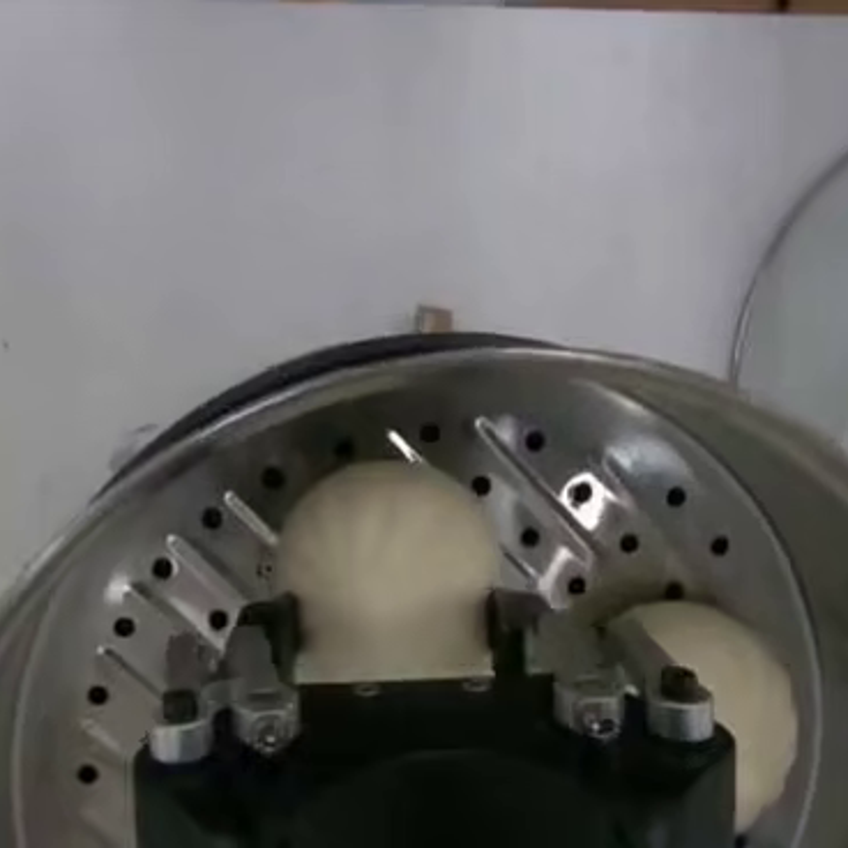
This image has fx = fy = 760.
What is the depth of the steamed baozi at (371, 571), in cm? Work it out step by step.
True size ≈ 6.7 cm
Opposite edges: (278, 576), (499, 565)
Apparent size = √((499 - 278)² + (576 - 565)²) = 221 px
Distance = focal length × true size / apparent size = 760 × 6.7 / 221 = 23.0 cm
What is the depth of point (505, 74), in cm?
37.8
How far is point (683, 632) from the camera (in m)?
0.252
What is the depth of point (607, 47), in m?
0.382
